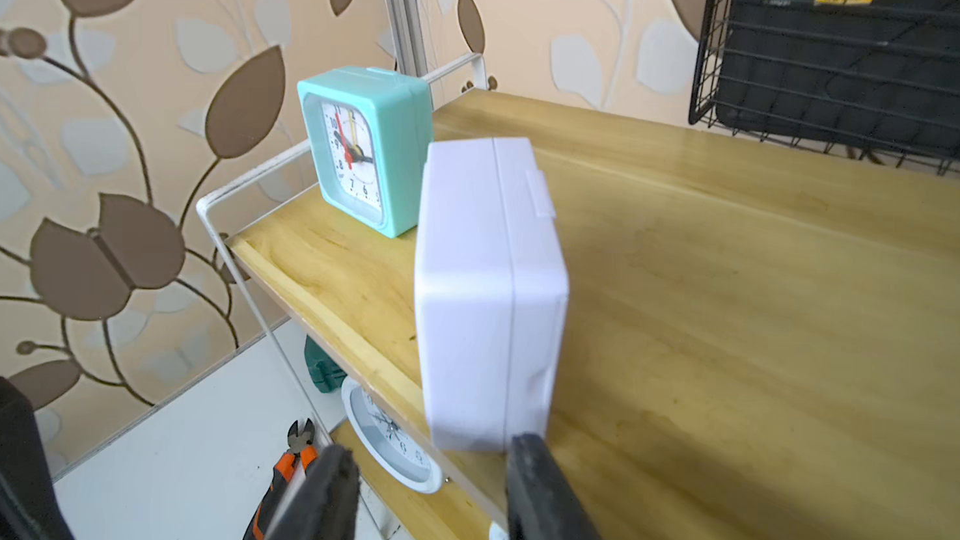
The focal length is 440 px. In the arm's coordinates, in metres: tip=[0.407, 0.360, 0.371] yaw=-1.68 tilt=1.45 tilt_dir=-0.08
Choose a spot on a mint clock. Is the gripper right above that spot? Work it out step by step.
Mint clock: at (364, 153)
Going straight down, the gripper lands at: (445, 525)
Offset right in the image ≈ -0.024 m
Offset up in the image ≈ 0.116 m
Image right, in the arm's axes = (cos(yaw), sin(yaw)) = (cos(-1.68), sin(-1.68)) = (-0.109, -0.994)
Image up, in the arm's axes = (-sin(yaw), cos(yaw)) = (0.994, -0.109)
Move = offset right * image right + offset up * image up = -0.024 * (-0.109, -0.994) + 0.116 * (0.994, -0.109) = (0.118, 0.011) m
Target = tip + move = (0.407, 0.360) + (0.118, 0.011) = (0.525, 0.371) m
Length of the move = sqrt(0.118^2 + 0.011^2) = 0.119 m
Lined up (within 0.02 m)? 0.119 >= 0.02, so no
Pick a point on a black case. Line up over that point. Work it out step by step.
Black case: at (869, 38)
Going straight down, the gripper lands at: (445, 525)
Offset right in the image ≈ 0.190 m
Offset up in the image ≈ 0.141 m
Image right, in the arm's axes = (cos(yaw), sin(yaw)) = (cos(-1.68), sin(-1.68)) = (-0.109, -0.994)
Image up, in the arm's axes = (-sin(yaw), cos(yaw)) = (0.994, -0.109)
Move = offset right * image right + offset up * image up = 0.190 * (-0.109, -0.994) + 0.141 * (0.994, -0.109) = (0.119, -0.204) m
Target = tip + move = (0.407, 0.360) + (0.119, -0.204) = (0.526, 0.156) m
Length of the move = sqrt(0.119^2 + (-0.204)^2) = 0.236 m
Lined up before moving (within 0.02 m)? 0.236 >= 0.02, so no
